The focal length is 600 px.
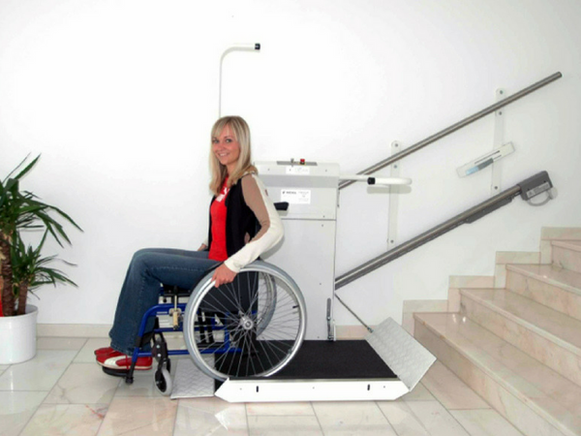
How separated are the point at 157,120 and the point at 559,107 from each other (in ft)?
7.07

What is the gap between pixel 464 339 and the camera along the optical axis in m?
2.82

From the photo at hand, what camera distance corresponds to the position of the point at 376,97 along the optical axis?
316cm

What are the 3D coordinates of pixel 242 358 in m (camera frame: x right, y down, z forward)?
(-0.20, 0.59, 2.54)

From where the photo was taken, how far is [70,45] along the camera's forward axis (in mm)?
2975

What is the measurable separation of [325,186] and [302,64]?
77 centimetres

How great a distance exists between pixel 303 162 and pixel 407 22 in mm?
1066

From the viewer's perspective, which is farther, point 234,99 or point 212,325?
point 234,99

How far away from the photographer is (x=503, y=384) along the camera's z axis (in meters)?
2.33

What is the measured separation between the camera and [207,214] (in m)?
3.11

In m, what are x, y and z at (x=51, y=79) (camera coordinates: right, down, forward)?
(-1.19, -0.69, 2.99)

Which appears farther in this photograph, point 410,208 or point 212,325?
point 410,208

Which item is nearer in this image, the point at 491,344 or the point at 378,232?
the point at 491,344

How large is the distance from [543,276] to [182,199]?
1.85 metres

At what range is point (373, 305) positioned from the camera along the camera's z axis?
3279mm

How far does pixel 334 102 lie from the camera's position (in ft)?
10.3

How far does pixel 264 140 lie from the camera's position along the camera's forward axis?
10.2 ft

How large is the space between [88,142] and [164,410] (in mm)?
1435

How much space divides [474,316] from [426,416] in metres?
0.92

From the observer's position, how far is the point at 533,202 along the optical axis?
3295mm

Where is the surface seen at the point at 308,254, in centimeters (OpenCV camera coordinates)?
(8, 17, 275)
